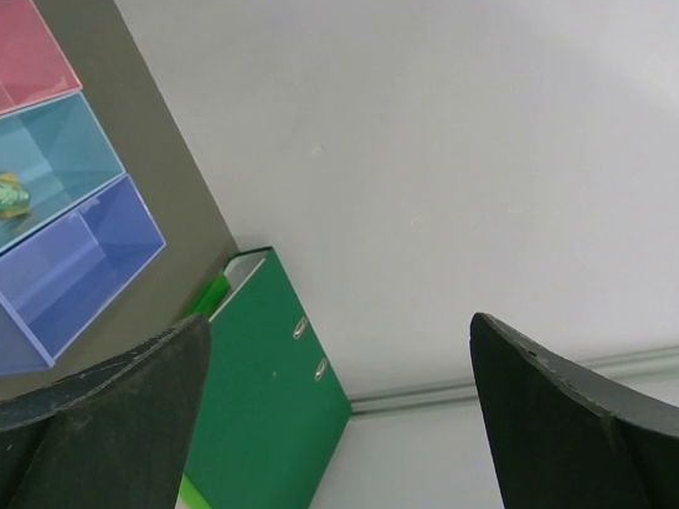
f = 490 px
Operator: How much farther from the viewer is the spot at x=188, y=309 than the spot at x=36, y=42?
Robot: Measured from the camera, the spot at x=188, y=309 sits behind the spot at x=36, y=42 by 19.4 cm.
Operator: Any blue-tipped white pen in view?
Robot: No.
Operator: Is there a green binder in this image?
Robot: Yes.
